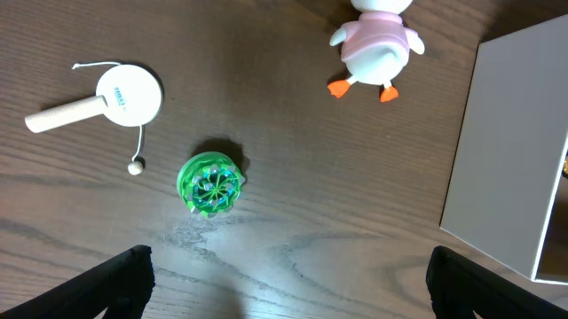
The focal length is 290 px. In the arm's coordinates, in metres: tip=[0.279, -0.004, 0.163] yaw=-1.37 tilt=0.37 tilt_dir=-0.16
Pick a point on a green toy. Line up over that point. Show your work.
Green toy: pixel (209, 176)
Spot straight below the gripper: (260, 176)
Offset right in the image ≈ -0.042 m
Offset up in the image ≈ 0.006 m
Image right, in the arm's axes = (cos(yaw), sin(yaw)) = (cos(-1.37), sin(-1.37)) = (0.199, -0.980)
Image up, in the arm's axes = (-sin(yaw), cos(yaw)) = (0.980, 0.199)
Move = offset right × image right + offset up × image up = -0.042 × (0.199, -0.980) + 0.006 × (0.980, 0.199) = (-0.002, 0.042) m
Target = tip + move = (0.279, -0.004) + (-0.002, 0.042) = (0.277, 0.038) m
Length of the move = √((-0.002)² + 0.042²) = 0.042 m
Lined up already (within 0.02 m)? 0.042 ≥ 0.02, so no
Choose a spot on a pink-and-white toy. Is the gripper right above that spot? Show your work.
Pink-and-white toy: pixel (377, 40)
Spot straight below the gripper: (260, 176)
Offset right in the image ≈ 0.086 m
Offset up in the image ≈ 0.112 m
Image right, in the arm's axes = (cos(yaw), sin(yaw)) = (cos(-1.37), sin(-1.37)) = (0.199, -0.980)
Image up, in the arm's axes = (-sin(yaw), cos(yaw)) = (0.980, 0.199)
Move = offset right × image right + offset up × image up = 0.086 × (0.199, -0.980) + 0.112 × (0.980, 0.199) = (0.127, -0.062) m
Target = tip + move = (0.279, -0.004) + (0.127, -0.062) = (0.406, -0.066) m
Length of the move = √(0.127² + (-0.062)²) = 0.141 m
Lined up (within 0.02 m)? 0.141 ≥ 0.02, so no
